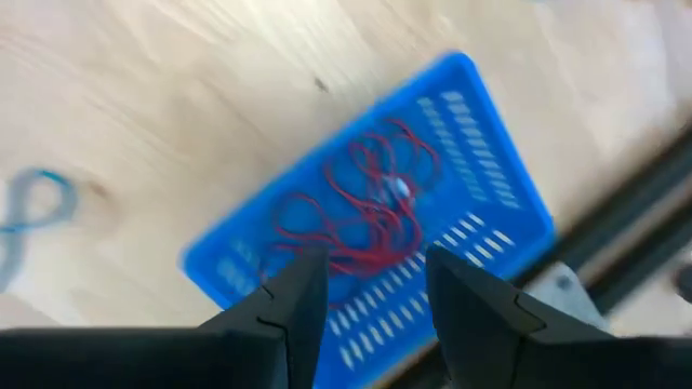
**Give the distance from the end effector fingertips to the small blue lattice basket near [378, 231].**
11.3 centimeters

